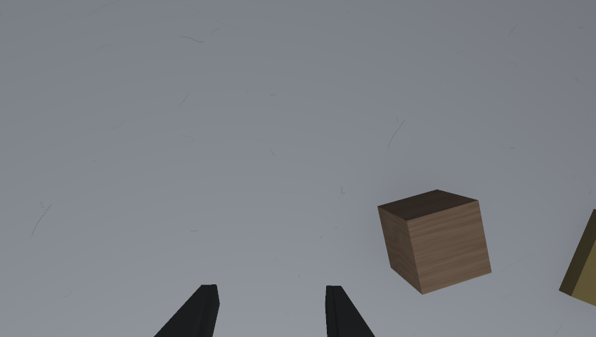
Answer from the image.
> Which of the block at (435, 239) and the point at (557, 98) is at the front, depth-wise?
That would be the block at (435, 239).
> Which one is closer up, the point at (114, 93) or the point at (500, 291)?
the point at (114, 93)
> Check whether the distance from the camera to the point at (150, 255) is below 91mm. Answer yes or no.
No.
> So which is further, the point at (488, 116) or the point at (9, 240)?
The point at (488, 116) is farther.
